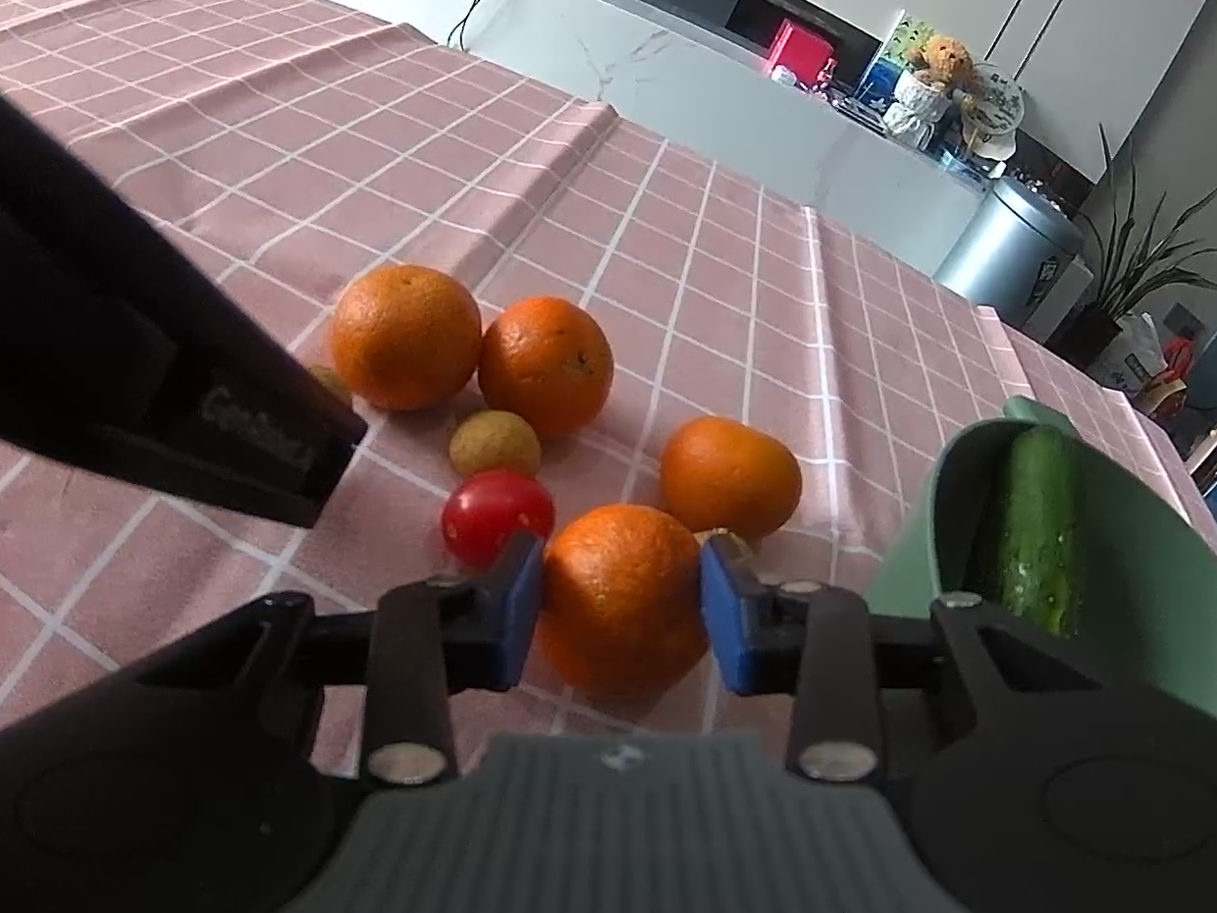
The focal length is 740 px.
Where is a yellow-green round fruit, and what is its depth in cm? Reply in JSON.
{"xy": [496, 440], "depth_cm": 19.8}
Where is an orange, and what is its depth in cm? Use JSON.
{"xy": [402, 329], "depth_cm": 19.8}
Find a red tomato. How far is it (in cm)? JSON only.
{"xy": [490, 506], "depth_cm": 17.8}
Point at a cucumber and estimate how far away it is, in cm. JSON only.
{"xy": [1035, 493], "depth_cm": 18.0}
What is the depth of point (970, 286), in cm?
147.7
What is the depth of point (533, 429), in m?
0.218
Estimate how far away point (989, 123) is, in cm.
161.9
